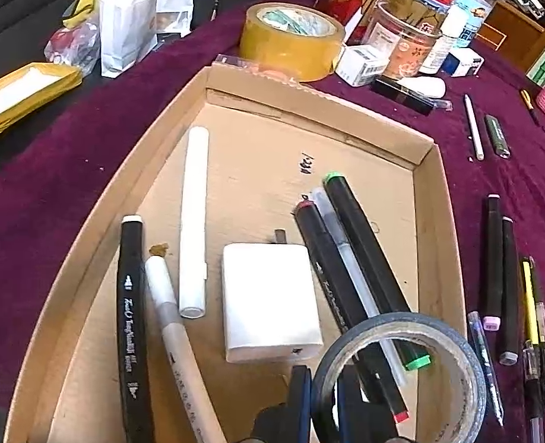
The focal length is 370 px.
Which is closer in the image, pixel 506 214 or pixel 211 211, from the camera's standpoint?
pixel 211 211

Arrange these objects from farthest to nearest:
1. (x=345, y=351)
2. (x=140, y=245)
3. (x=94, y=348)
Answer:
(x=140, y=245) → (x=94, y=348) → (x=345, y=351)

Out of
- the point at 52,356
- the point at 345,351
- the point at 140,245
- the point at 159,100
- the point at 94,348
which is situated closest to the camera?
the point at 345,351

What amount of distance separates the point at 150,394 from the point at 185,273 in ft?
0.217

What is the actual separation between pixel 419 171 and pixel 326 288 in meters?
0.156

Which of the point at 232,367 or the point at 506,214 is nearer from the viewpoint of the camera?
the point at 232,367

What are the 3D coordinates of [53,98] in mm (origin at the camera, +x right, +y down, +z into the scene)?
(-534, -313, 736)

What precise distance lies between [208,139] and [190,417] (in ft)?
0.657

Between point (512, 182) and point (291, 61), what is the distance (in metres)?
0.278

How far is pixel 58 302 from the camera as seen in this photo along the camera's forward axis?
0.148 meters

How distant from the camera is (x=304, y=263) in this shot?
0.191m

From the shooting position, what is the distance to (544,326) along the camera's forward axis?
23.3cm

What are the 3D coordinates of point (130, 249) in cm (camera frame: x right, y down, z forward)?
(-7.9, 1.3, 19.0)

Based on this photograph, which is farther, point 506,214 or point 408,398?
point 506,214

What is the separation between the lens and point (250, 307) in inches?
6.66

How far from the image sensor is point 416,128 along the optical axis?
1.184 feet

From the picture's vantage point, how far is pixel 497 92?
511 mm

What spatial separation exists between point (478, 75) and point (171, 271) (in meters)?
0.601

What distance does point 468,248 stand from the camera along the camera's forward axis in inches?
10.80

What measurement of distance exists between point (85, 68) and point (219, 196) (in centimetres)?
83.2

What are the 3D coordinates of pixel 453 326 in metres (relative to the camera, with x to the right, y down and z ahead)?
(0.104, 0.058, 0.185)

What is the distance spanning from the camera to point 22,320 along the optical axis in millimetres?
171

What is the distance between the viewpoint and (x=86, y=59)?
80.4cm
